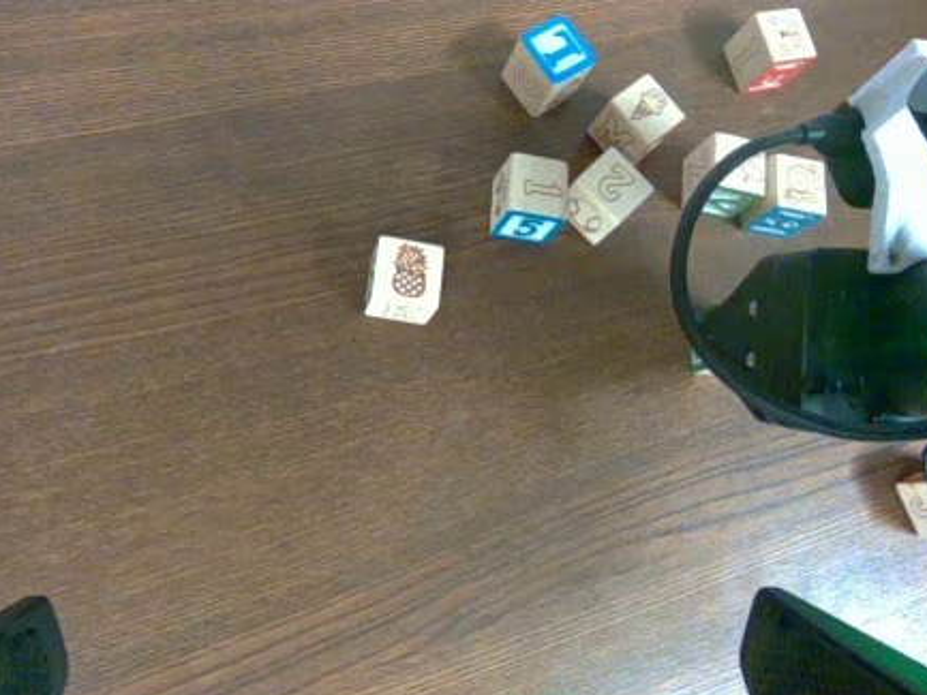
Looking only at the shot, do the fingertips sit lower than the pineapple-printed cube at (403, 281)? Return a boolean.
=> True.
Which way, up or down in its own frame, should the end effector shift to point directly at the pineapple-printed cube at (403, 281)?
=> Down.
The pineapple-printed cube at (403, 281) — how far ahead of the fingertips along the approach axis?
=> 229 mm.
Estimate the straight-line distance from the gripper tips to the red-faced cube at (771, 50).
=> 408 mm.
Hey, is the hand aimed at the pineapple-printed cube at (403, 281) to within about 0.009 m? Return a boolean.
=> False
